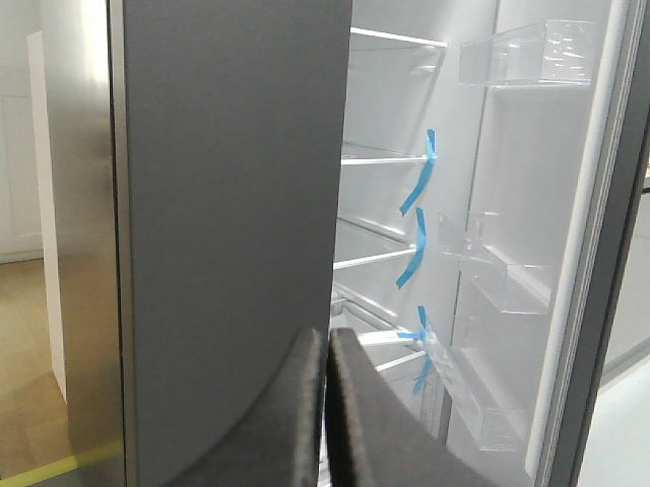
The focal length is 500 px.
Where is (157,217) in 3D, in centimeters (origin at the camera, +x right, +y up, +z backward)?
(-19.7, 0.7, -59.1)

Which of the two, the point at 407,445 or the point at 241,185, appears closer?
the point at 407,445

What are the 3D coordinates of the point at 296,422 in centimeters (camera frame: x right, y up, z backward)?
(-0.4, -3.0, -7.5)

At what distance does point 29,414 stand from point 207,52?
1.76 m

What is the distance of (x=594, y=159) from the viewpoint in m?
0.71

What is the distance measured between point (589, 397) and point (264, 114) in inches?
26.51

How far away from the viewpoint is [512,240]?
92.1cm

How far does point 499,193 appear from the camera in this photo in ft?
3.11

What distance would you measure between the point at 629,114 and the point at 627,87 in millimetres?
36

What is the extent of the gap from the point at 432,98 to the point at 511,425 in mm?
633

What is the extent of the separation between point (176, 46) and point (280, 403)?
54.9 cm

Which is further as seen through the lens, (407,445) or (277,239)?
(277,239)

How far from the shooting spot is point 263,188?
66.4cm

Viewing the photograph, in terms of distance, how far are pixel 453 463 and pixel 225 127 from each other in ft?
1.92

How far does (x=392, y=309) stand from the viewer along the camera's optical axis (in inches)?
46.85

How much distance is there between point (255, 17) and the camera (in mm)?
598

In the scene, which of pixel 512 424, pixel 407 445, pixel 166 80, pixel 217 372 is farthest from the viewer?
pixel 512 424

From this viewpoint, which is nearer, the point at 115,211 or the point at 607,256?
the point at 115,211

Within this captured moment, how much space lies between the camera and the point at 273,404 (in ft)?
0.26

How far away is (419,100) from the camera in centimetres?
105.8

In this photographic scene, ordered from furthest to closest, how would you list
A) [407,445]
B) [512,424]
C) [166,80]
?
[512,424] → [166,80] → [407,445]

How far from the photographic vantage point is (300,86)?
65.4cm

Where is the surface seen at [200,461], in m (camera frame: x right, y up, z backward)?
(-0.016, -0.030, -0.064)
